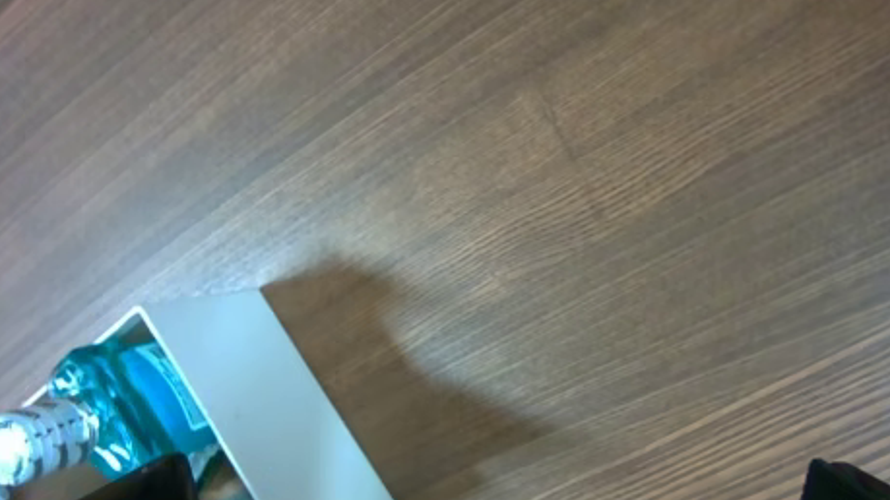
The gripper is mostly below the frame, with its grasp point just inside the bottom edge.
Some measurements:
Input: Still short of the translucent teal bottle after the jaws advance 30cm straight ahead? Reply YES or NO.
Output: NO
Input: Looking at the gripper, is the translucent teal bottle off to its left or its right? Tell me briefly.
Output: My answer: left.
